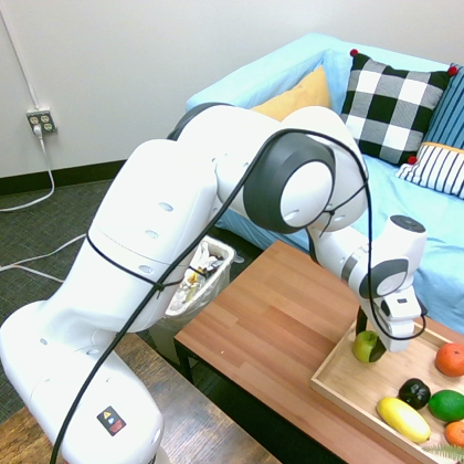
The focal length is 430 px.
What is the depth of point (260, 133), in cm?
44.0
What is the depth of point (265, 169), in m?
0.414
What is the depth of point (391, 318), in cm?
82.5
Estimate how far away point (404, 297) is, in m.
0.844
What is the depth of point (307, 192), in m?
0.422
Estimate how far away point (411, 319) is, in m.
0.841
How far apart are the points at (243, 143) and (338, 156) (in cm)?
13.5
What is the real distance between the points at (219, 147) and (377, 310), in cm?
58.8
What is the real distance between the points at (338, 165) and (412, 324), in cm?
45.1
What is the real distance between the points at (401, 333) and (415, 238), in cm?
19.1
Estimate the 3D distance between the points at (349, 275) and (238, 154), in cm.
41.1
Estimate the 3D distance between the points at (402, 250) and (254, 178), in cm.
44.9
